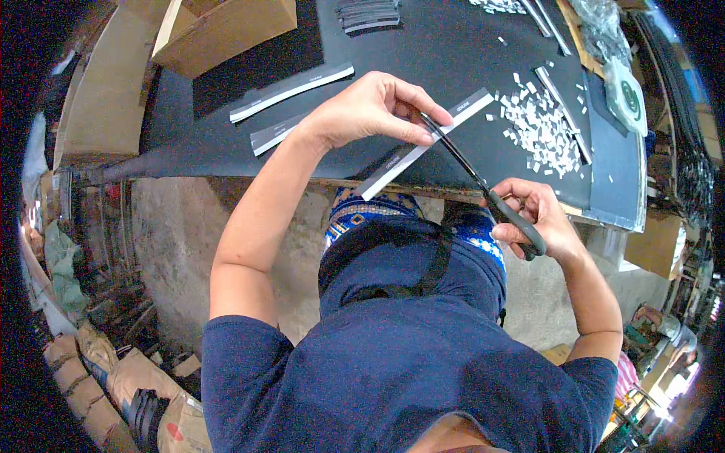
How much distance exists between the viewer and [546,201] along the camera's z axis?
0.637 ft

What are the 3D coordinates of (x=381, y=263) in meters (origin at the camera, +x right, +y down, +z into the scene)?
(0.008, 0.060, 0.346)

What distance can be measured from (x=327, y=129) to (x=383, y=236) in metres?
0.221

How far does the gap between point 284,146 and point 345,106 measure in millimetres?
69

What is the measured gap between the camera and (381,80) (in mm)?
188

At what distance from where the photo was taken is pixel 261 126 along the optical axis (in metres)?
0.295

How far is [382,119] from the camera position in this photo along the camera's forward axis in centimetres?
19.4

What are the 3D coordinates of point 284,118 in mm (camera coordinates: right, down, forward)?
(-134, -155, 295)

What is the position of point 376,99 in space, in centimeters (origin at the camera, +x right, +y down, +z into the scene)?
(0.1, -11.4, 19.1)

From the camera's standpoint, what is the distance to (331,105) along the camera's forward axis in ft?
0.623

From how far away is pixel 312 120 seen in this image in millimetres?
194

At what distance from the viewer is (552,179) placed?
30.0 centimetres

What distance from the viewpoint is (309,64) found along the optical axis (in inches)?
11.09

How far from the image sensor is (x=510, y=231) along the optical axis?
0.640 feet

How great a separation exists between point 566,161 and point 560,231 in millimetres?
223
